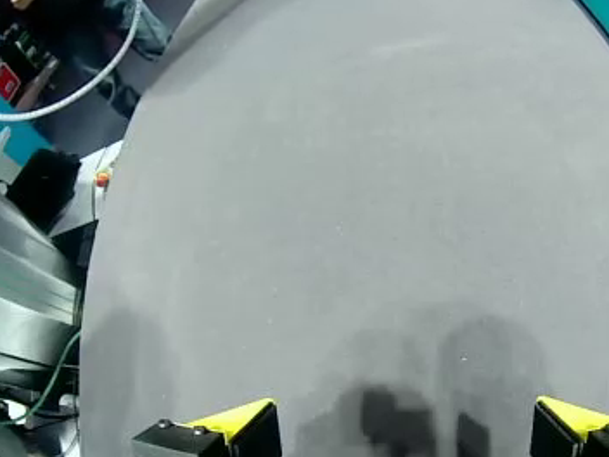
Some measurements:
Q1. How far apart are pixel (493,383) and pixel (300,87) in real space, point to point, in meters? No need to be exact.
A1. 0.33

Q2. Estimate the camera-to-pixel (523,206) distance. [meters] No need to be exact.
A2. 0.24

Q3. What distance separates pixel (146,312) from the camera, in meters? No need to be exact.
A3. 0.30

